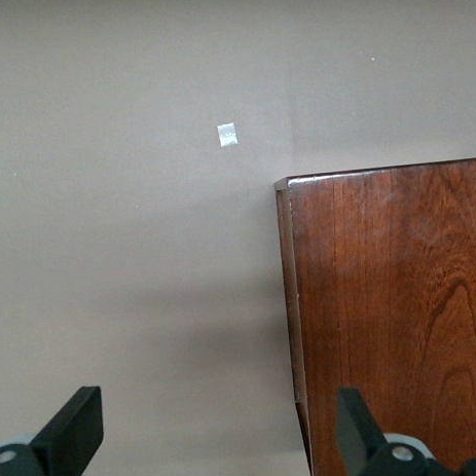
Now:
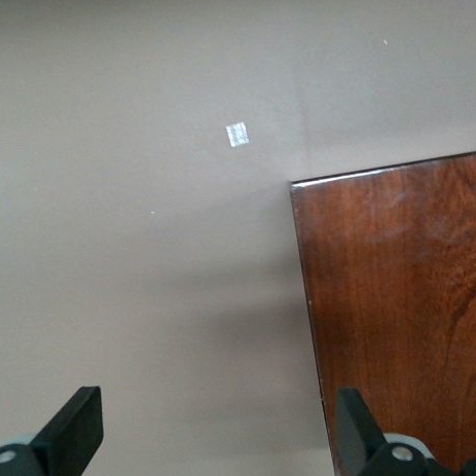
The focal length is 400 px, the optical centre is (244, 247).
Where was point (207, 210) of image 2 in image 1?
[192, 207]
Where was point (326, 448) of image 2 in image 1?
[300, 450]
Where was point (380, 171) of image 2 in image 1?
[371, 172]
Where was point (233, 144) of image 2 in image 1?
[223, 144]
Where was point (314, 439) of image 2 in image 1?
[285, 441]
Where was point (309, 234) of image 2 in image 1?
[302, 228]
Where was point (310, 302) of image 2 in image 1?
[299, 296]
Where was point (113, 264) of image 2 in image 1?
[92, 256]
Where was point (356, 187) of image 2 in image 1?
[348, 186]
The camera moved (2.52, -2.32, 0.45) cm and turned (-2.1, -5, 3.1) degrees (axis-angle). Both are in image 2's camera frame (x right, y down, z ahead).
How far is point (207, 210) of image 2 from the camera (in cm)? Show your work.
Same point in image 1: (192, 207)
Lens distortion: small
Corrected for the turn = (192, 207) rotated by (2.1, 5, -3.1) degrees = (225, 194)
Disparity in x = 225 - 207 = 18 px
Pixels from centre = 225 - 244 = -19 px
Depth = (focal length · move right - pixels from centre · move ahead) / disparity = (400 · 2.52 - (-19) · 0.45) / 18 = (1008 - (-8.55)) / 18 = 1016.55 / 18 = 56.5 cm
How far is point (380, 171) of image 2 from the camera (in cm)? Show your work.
Same point in image 1: (371, 172)
Lens distortion: small
Corrected for the turn = (371, 172) rotated by (2.1, 5, -3.1) degrees = (407, 146)
Disparity in x = 407 - 380 = 27 px
Pixels from centre = 407 - 244 = 163 px
Depth = (focal length · move right - pixels from centre · move ahead) / disparity = (400 · 2.52 - 163 · 0.45) / 27 = (1008 - 73.35) / 27 = 934.65 / 27 = 34.6 cm
